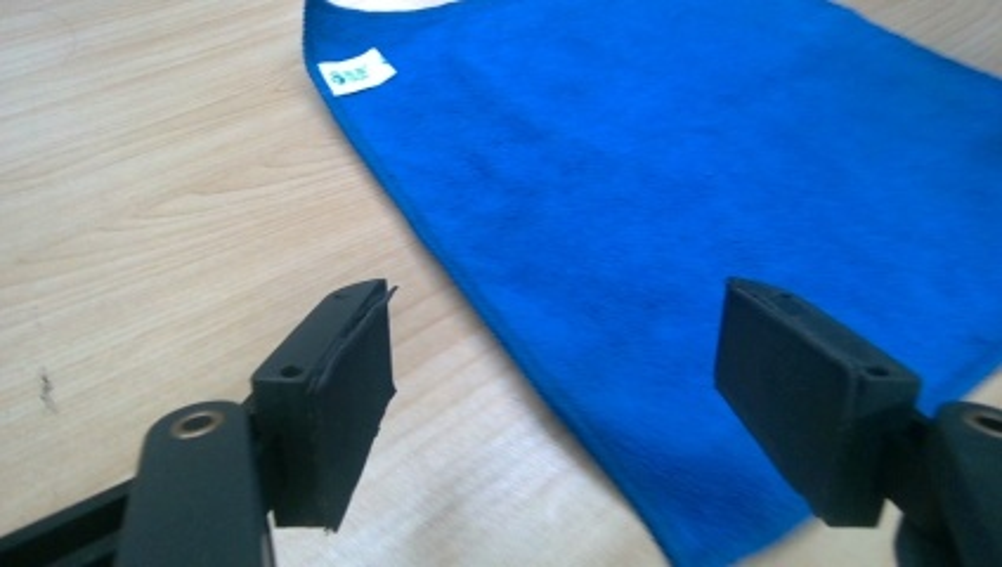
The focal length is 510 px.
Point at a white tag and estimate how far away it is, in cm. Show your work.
Position in the image: (355, 74)
Opposite edges: (328, 80), (387, 65)
Size in pixels = √((387 - 328)² + (80 - 65)²) = 61 px
Physical size ≈ 3.1 cm
Depth = focal length × physical size / size in pixels = 510 × 3.1 / 61 = 25.9 cm
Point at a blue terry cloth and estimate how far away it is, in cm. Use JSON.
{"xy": [625, 150], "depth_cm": 22.7}
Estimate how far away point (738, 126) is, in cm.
23.9
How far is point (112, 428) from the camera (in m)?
0.153
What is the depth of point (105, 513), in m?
0.061
